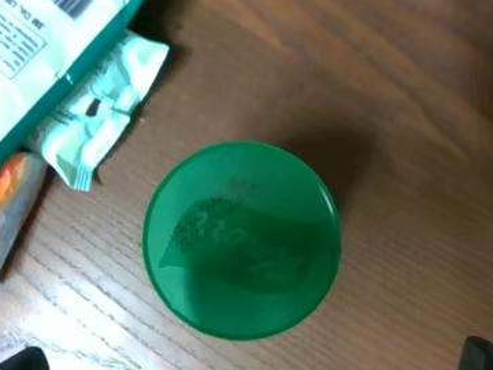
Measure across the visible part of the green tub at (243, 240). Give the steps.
True size ≈ 6.0 cm
Edge pixels: (143, 241), (340, 241)
Apparent size = 340 − 143 = 197 px
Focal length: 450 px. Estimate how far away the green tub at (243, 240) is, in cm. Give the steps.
Distance from the camera = focal length × true size ÷ apparent size = 450 × 6.0 ÷ 197 = 13.7 cm
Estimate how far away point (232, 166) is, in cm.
13.5
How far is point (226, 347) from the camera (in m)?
0.227
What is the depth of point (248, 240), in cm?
13.5
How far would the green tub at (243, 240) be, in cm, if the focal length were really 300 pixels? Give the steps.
Distance from the camera = focal length × true size ÷ apparent size = 300 × 6.0 ÷ 197 = 9.1 cm
